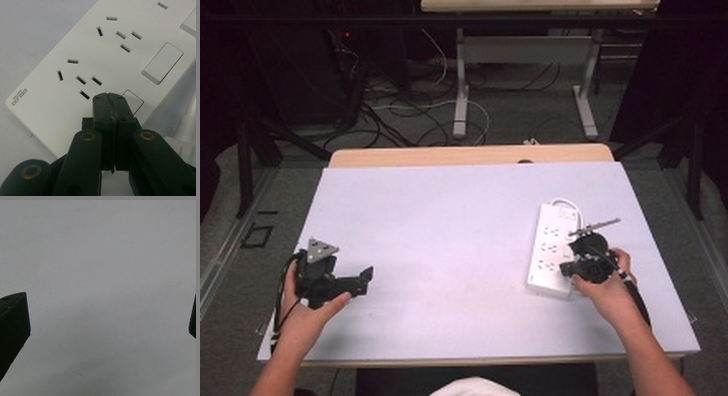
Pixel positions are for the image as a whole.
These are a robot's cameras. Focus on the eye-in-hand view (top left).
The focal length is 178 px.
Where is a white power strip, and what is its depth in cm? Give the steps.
Pixel: (91, 61)
Edge pixels: (82, 18), (166, 95)
Size in pixels = sqrt((166 - 82)^2 + (95 - 18)^2) = 114 px
Physical size: about 8.4 cm
Distance from the camera = focal length * physical size / size in pixels = 178 * 8.4 / 114 = 13.1 cm
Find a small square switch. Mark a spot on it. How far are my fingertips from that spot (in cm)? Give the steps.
Where the fingertips would meet: at (106, 108), depth: about 11.2 cm
Small square switch: at (133, 99), depth: about 11.6 cm
Forward = object depth - fingertip depth = 11.6 - 11.2 = 0.4 cm
Right of the fingertips: about 1.8 cm
Down from the fingertips: about -0.5 cm
Distance = sqrt(forward^2 + right^2 + down^2) = sqrt(0.4^2 + 1.8^2 + (-0.5)^2) = 1.9 cm
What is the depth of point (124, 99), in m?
0.110
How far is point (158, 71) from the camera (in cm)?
11.7
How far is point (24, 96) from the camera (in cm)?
12.7
